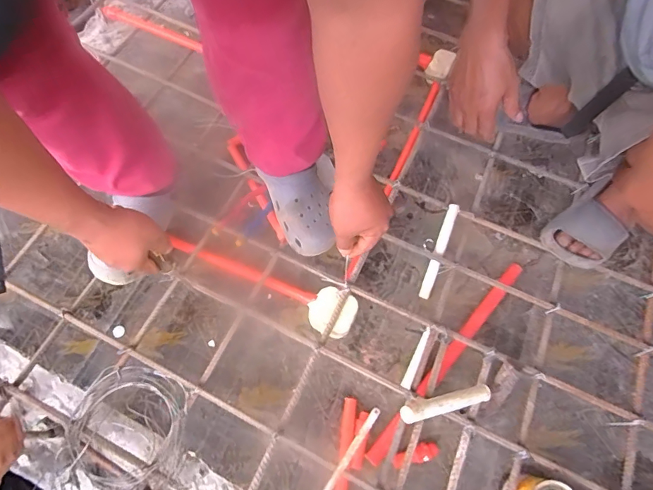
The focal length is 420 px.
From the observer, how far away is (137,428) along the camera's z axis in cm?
75.7

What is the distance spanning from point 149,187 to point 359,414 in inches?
22.55

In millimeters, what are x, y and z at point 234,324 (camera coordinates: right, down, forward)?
(-189, 160, 852)

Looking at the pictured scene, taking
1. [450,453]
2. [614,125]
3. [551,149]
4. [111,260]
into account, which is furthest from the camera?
[551,149]

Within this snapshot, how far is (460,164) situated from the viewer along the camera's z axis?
41.20 inches

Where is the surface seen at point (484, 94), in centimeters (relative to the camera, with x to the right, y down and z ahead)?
(22.3, -21.6, 61.1)

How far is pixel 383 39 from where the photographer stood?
1.111ft

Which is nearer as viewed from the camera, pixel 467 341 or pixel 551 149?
pixel 467 341

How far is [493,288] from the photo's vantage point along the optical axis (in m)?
0.906

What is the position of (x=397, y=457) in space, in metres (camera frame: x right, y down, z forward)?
(0.118, 0.364, 0.758)

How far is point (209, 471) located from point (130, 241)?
18.49 inches

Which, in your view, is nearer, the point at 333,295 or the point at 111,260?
the point at 111,260

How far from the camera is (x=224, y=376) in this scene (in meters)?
0.818

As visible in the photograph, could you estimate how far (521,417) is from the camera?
826mm

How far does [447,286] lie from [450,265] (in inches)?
1.68

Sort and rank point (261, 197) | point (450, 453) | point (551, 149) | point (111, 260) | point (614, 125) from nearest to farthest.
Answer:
point (111, 260)
point (614, 125)
point (450, 453)
point (261, 197)
point (551, 149)

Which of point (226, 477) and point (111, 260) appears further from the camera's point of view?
point (226, 477)

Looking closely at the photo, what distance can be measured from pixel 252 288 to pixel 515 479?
22.13 inches

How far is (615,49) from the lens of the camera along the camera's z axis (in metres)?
0.698

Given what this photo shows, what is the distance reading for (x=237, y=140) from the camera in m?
1.028

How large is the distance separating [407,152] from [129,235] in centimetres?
69.3

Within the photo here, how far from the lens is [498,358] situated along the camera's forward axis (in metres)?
0.809

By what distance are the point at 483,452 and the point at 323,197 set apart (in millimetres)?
554
